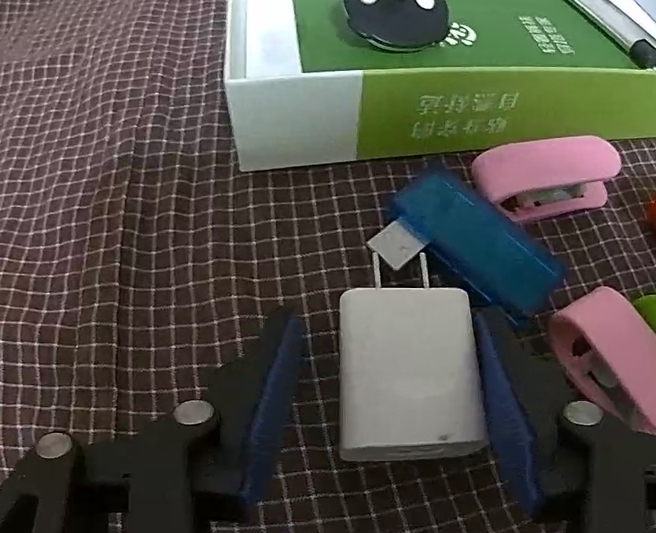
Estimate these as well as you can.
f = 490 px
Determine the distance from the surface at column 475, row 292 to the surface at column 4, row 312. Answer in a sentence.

The surface at column 475, row 292 and the surface at column 4, row 312 are 142 mm apart.

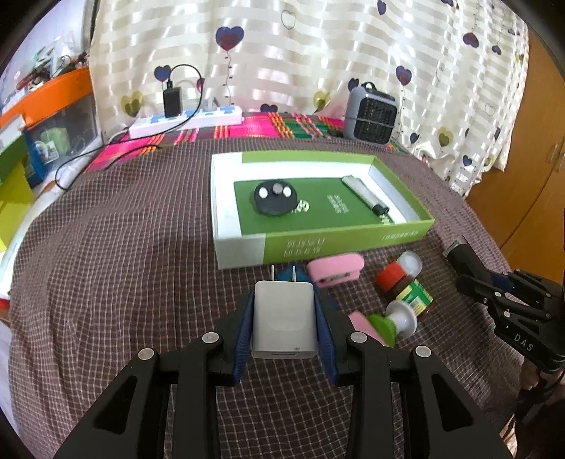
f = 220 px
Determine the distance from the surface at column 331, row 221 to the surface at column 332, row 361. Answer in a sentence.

The surface at column 331, row 221 and the surface at column 332, row 361 are 179 mm apart.

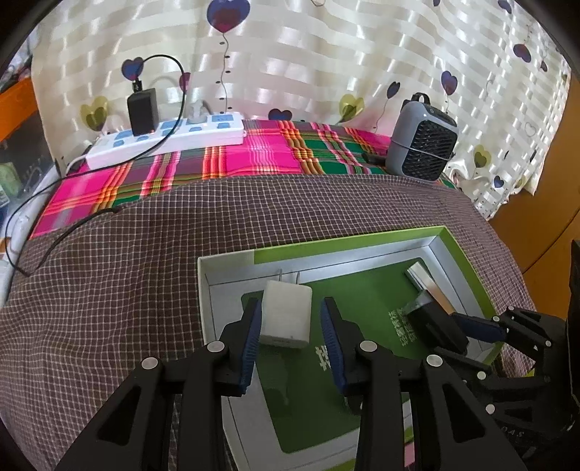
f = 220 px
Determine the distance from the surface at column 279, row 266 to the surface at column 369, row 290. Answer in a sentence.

The surface at column 279, row 266 and the surface at column 369, row 290 are 79 mm apart.

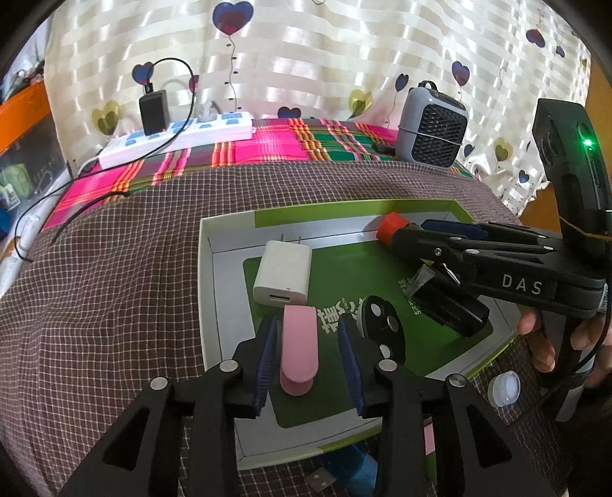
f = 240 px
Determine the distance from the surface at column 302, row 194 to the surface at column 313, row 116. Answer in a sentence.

The surface at column 302, row 194 and the surface at column 313, row 116 are 281 mm apart.

